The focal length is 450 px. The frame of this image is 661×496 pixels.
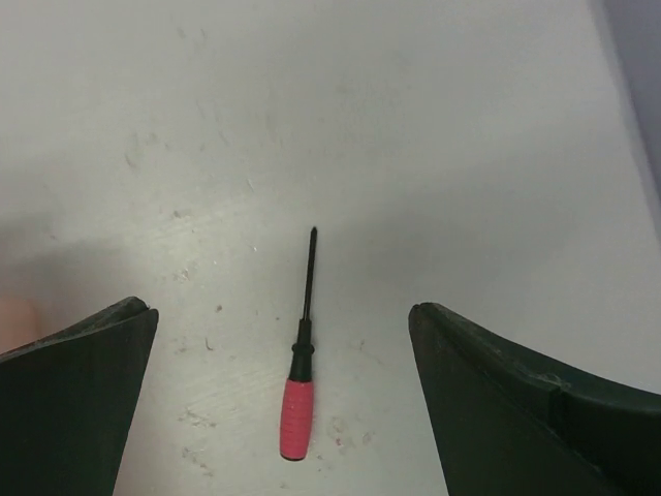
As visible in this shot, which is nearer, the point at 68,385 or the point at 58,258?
the point at 68,385

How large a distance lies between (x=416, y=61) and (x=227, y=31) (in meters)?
0.132

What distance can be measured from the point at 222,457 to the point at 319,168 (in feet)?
0.729

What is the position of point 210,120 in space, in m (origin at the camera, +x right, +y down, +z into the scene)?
(-0.084, -0.089, 0.307)

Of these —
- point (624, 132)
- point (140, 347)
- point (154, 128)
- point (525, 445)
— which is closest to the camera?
point (525, 445)

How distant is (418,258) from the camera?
32.4cm

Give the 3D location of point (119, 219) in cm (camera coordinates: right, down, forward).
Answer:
(-15.1, -2.0, 30.7)

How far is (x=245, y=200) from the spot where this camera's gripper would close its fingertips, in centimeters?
17.7

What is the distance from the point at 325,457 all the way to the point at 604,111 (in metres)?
0.314

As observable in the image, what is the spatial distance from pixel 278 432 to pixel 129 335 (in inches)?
9.32

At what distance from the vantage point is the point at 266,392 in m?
0.323

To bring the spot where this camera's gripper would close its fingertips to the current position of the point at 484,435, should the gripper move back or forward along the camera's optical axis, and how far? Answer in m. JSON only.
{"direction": "back", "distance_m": 0.056}

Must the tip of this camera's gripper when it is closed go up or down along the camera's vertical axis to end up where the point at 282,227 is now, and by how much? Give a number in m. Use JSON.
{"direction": "up", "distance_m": 0.032}

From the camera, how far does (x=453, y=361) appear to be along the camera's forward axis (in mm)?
107

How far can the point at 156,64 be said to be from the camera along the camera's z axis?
0.989 feet

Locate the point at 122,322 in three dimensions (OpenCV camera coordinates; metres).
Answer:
(-0.054, 0.019, 0.111)

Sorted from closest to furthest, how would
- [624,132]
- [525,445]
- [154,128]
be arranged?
[525,445] → [154,128] → [624,132]

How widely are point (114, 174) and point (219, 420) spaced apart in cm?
19.3

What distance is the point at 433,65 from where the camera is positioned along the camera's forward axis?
315 millimetres

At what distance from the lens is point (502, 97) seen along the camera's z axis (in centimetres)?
32.0

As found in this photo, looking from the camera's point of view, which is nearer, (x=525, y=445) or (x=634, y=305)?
(x=525, y=445)

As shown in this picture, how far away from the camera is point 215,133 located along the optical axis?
0.308m

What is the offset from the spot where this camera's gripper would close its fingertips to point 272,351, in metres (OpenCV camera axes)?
(-0.025, 0.057, 0.173)

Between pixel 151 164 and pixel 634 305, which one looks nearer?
pixel 151 164

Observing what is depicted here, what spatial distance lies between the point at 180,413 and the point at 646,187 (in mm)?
369

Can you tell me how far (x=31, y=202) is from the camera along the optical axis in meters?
0.302

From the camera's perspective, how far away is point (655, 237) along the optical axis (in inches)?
13.19
